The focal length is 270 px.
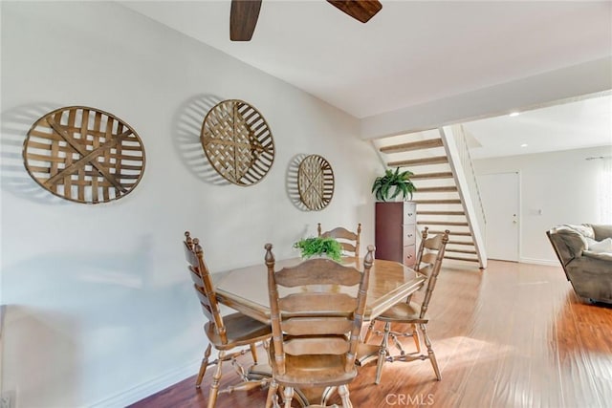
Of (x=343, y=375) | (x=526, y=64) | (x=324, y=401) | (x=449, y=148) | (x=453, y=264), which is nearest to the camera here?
(x=343, y=375)

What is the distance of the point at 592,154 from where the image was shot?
5.27 m

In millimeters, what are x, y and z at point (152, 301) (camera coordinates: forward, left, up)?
(1795, 1014, -644)

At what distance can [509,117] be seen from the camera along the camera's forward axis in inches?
147

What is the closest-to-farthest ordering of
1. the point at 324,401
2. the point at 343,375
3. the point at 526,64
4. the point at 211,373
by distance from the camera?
the point at 343,375 < the point at 324,401 < the point at 211,373 < the point at 526,64

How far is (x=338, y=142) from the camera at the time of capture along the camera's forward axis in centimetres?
351

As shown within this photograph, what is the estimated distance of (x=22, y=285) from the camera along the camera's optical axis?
4.43 ft

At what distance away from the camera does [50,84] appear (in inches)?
57.2

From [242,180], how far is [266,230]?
0.54m

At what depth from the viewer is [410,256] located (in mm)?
3941

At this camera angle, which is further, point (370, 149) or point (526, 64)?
point (370, 149)

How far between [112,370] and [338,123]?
126 inches

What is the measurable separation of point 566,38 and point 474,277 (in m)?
3.75

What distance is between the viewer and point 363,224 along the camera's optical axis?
389 centimetres

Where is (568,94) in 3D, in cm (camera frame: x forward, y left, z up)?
(245, -236, 99)

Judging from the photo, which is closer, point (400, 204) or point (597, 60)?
point (597, 60)

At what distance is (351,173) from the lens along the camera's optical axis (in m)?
3.72

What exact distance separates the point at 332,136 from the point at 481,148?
3.90 metres

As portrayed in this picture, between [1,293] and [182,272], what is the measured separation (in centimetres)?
86

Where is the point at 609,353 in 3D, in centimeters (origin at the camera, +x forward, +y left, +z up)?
(219, -244, -120)

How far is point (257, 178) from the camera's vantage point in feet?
8.03

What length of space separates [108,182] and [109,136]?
28cm

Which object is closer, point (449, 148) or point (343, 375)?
point (343, 375)
